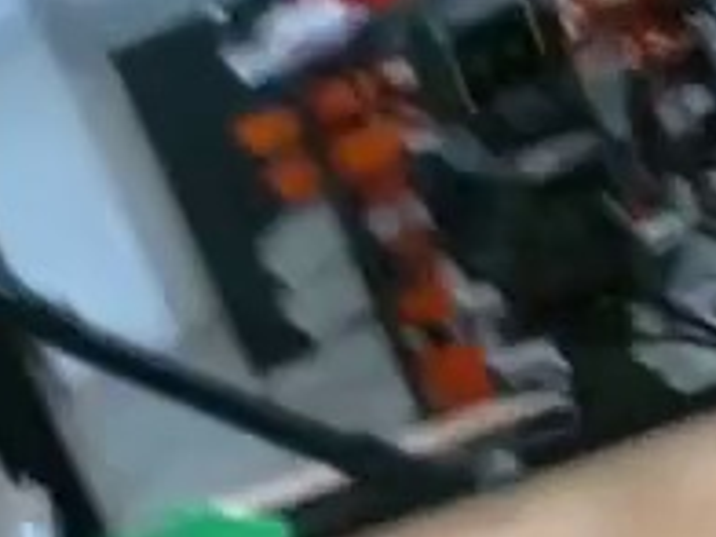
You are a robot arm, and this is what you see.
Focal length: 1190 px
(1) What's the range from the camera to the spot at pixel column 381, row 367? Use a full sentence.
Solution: The spot at pixel column 381, row 367 lies at roughly 301 cm from the camera.
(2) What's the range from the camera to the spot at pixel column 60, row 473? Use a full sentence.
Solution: The spot at pixel column 60, row 473 lies at roughly 76 cm from the camera.
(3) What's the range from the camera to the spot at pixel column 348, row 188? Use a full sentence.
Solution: The spot at pixel column 348, row 188 lies at roughly 290 cm from the camera.
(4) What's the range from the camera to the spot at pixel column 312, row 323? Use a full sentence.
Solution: The spot at pixel column 312, row 323 lies at roughly 301 cm from the camera.
